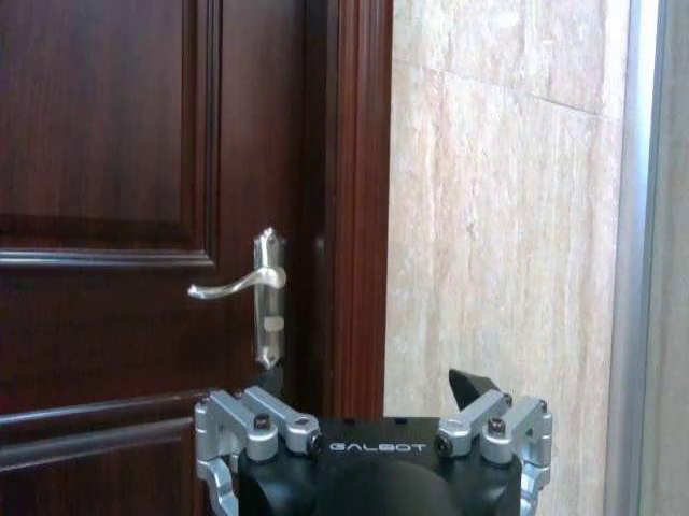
What's the depth of the spot at (297, 275) in this frame?
1. 20.1 in
2. 13.2 in
3. 8.7 in
4. 5.7 in

1

Would you say the lever door handle located at (238, 284) lies more than 11 in from where the camera is?
1. No
2. Yes

2

Tell me the distance from the viewpoint to the spot at (592, 105).
1. 87.0 in
2. 36.5 in
3. 23.6 in
4. 56.3 in

3

The spot at (70, 307) — depth?
1. 26.5 in
2. 41.6 in
3. 16.9 in
4. 65.1 in

3

In this picture, how far from the camera is the spot at (361, 191)?
1. 4.3 in
2. 8.5 in
3. 33.3 in
4. 16.8 in

4

Where along the depth axis is the spot at (209, 89), counting from the camera?
1. 18.3 in
2. 39.3 in
3. 8.5 in

1

Give an estimate of the distance between the lever door handle located at (238, 284) and the spot at (70, 307).
1. 8.1 in
2. 38.8 in
3. 17.7 in

1

From the camera, how far is the spot at (406, 347)?
1. 57.2 in
2. 39.6 in
3. 18.9 in
4. 27.4 in

3

